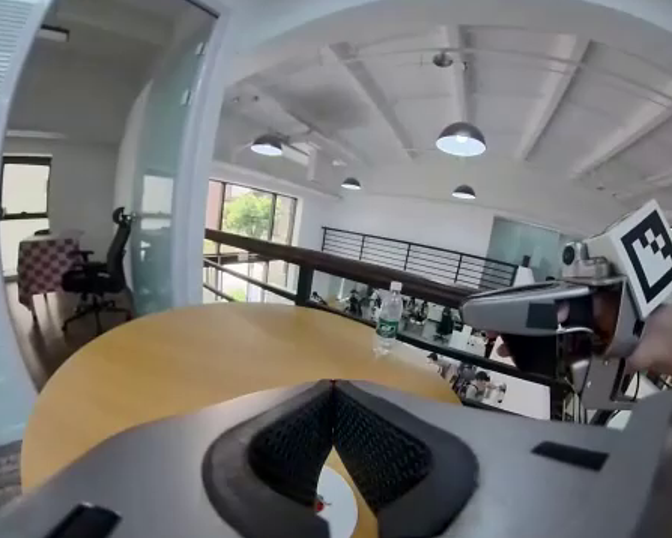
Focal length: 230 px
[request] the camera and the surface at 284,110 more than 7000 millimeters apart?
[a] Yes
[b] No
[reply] b
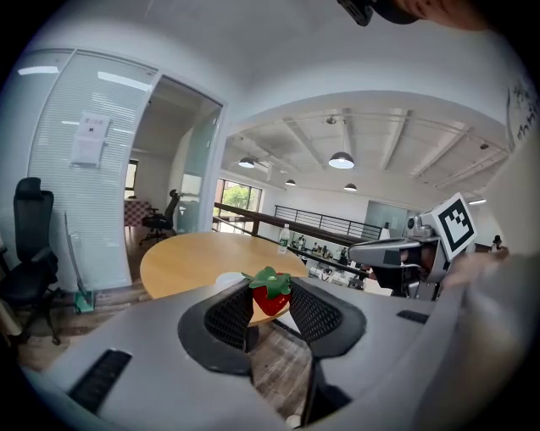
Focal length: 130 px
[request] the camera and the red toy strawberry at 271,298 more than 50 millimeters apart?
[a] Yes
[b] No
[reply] a
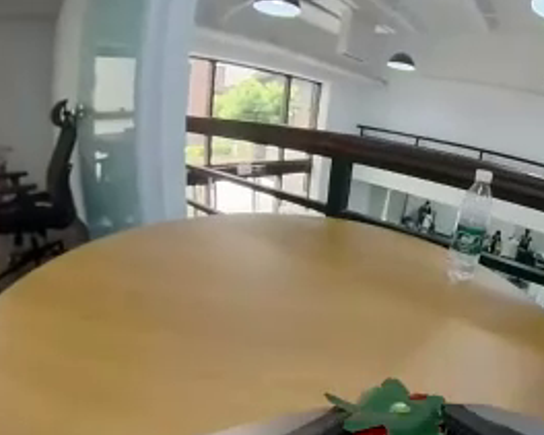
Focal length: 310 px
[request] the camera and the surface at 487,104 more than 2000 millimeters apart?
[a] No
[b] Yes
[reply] b
